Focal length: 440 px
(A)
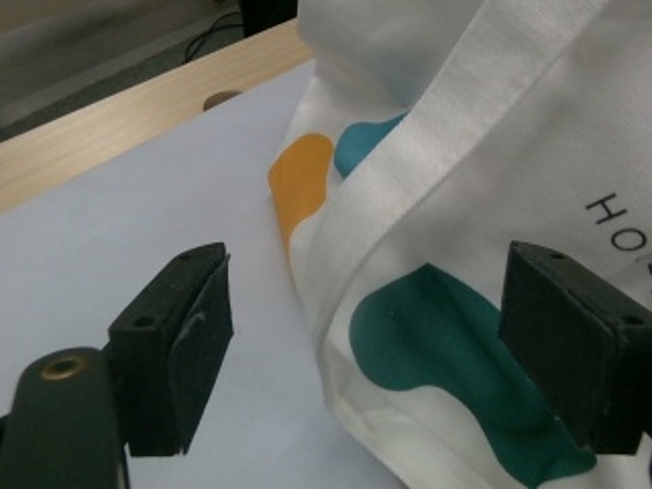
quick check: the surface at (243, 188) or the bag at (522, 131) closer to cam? The bag at (522, 131)
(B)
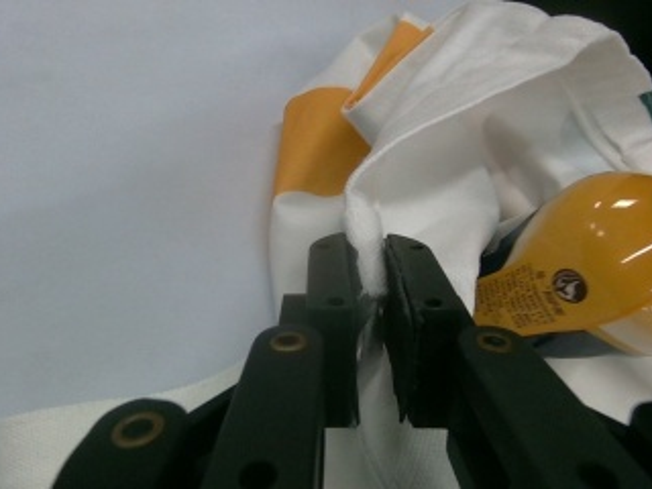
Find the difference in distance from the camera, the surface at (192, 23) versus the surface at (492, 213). 9.2 cm
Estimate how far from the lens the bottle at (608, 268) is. 12.5 cm
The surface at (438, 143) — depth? 15.9 cm
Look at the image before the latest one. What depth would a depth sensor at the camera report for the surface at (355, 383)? 20.1 cm
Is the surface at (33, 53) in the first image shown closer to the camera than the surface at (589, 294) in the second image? No
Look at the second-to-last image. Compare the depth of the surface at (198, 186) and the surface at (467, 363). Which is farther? The surface at (198, 186)
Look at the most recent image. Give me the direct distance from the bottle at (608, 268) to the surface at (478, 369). 8.3 cm
